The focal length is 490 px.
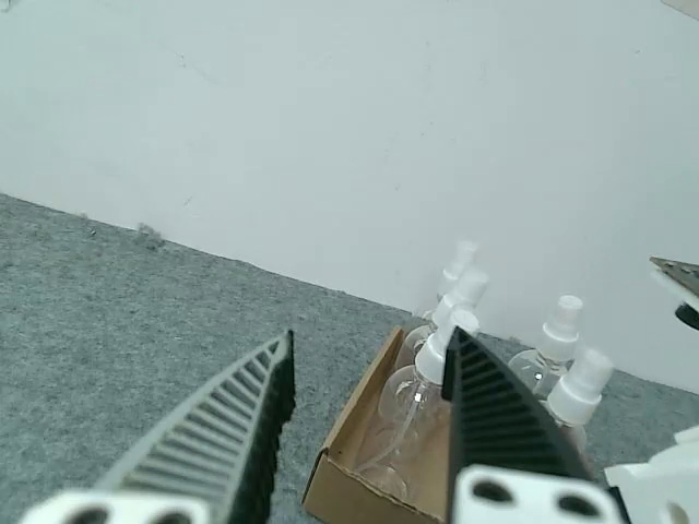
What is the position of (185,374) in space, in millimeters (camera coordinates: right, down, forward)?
(-128, 86, 389)

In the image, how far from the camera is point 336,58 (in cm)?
47.0

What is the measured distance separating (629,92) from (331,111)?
281 mm

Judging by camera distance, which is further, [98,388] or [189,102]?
[189,102]

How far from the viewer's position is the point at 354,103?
0.487 meters

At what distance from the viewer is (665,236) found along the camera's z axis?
521mm

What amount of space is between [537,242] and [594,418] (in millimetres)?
187

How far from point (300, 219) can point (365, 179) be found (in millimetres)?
86

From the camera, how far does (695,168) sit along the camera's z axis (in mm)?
486

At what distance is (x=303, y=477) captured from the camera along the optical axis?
1.094ft

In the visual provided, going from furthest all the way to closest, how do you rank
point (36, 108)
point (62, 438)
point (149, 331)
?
1. point (36, 108)
2. point (149, 331)
3. point (62, 438)

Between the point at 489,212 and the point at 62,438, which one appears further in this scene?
the point at 489,212

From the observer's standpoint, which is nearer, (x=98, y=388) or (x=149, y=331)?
(x=98, y=388)

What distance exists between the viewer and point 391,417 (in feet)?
0.988

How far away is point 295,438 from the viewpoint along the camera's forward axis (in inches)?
14.27

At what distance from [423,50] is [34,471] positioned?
443 mm

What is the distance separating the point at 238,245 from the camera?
0.567 meters

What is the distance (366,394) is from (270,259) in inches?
10.12

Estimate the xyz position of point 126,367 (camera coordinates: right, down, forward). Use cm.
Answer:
(-17.1, 7.9, 38.1)

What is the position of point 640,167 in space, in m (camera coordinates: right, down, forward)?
(0.291, -0.097, 0.490)

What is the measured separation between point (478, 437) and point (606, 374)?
0.399ft

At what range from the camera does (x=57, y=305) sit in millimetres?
426

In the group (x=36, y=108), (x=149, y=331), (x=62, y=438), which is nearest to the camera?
(x=62, y=438)
